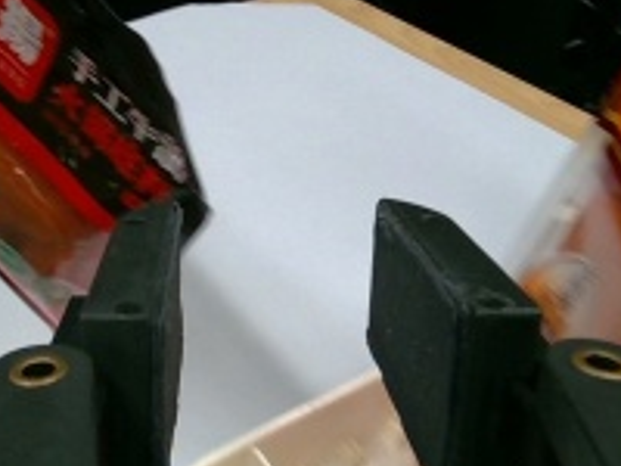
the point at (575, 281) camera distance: 8.6 inches
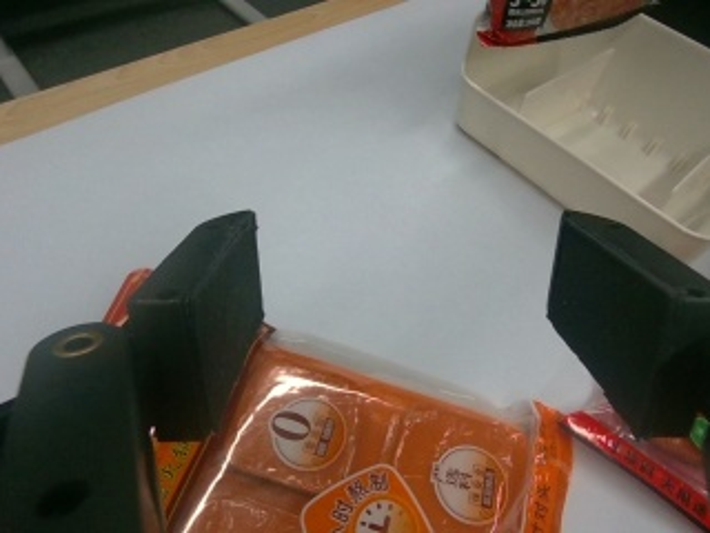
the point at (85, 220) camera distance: 12.6 inches
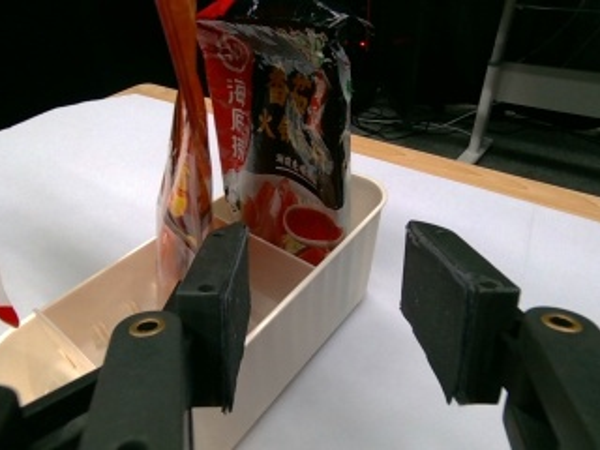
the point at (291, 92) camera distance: 9.1 inches
